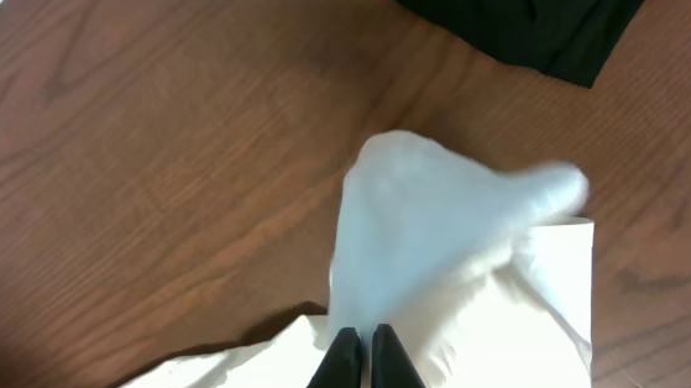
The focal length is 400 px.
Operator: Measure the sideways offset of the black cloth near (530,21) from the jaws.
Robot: Right 11.2 centimetres
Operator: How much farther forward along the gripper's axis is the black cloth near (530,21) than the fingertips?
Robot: 23.3 centimetres
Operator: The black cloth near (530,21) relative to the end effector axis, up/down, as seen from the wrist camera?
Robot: Up 7.6 centimetres
